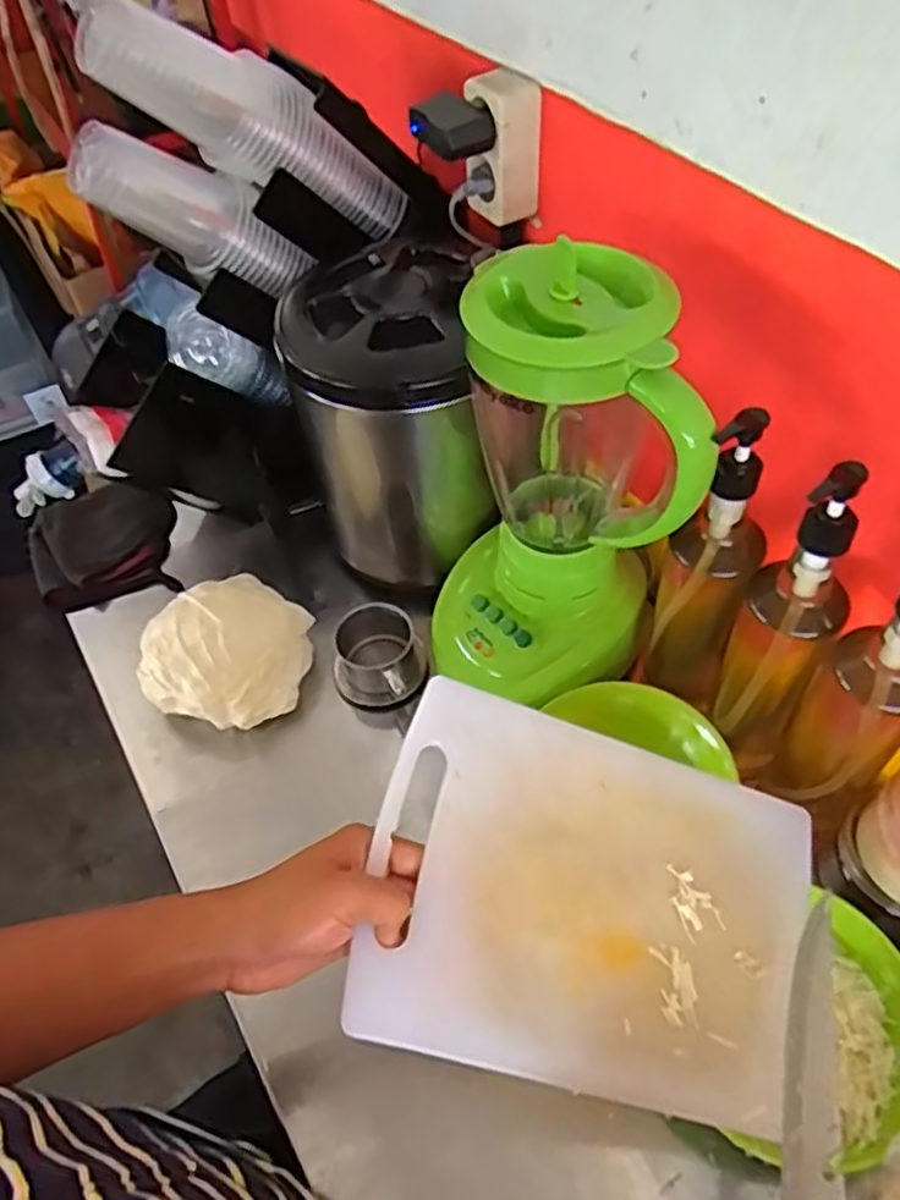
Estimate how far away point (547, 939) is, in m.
0.488
